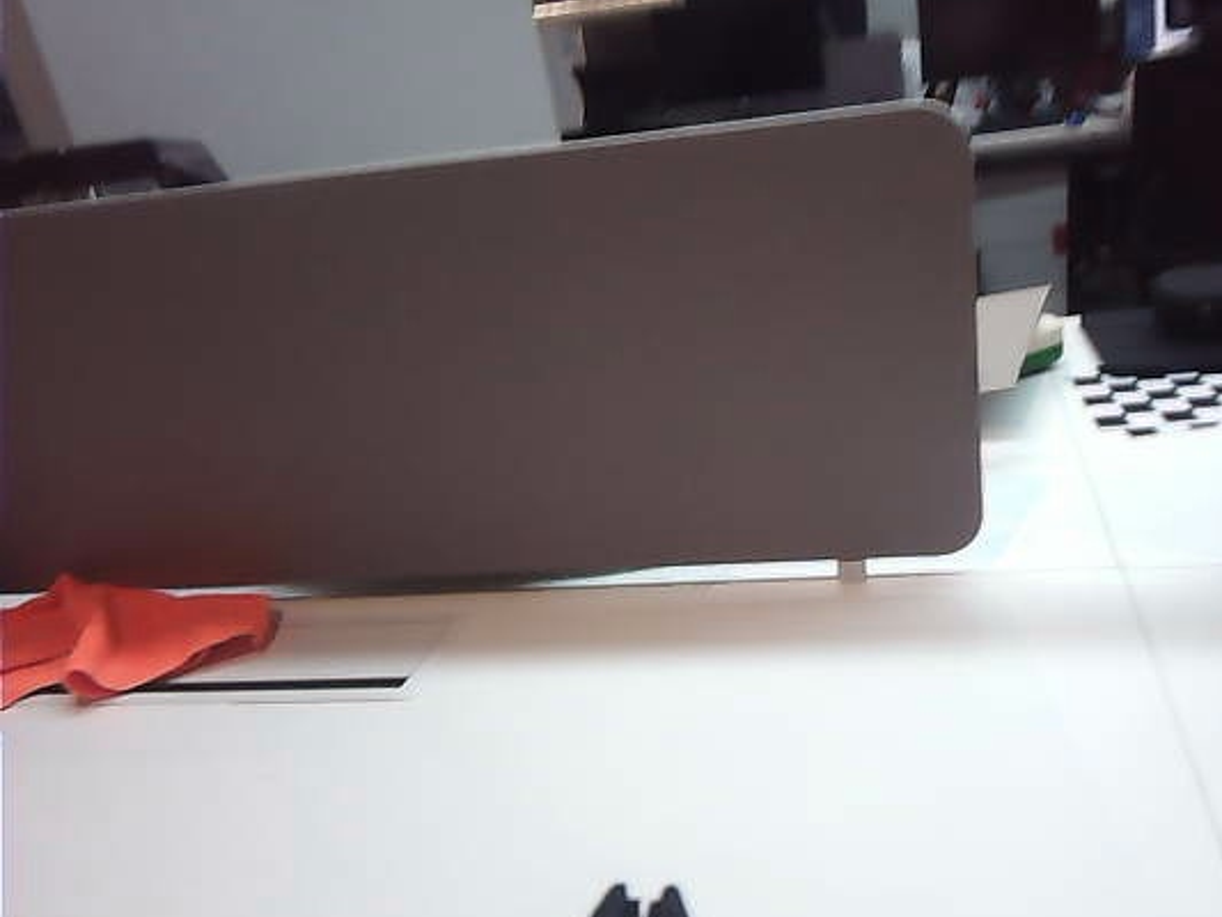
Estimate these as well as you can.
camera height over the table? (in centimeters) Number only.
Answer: 38.6
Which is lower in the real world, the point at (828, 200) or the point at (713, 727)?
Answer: point at (713, 727)
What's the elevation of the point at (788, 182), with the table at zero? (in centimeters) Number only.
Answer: 30.6
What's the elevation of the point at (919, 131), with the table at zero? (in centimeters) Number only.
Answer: 32.7
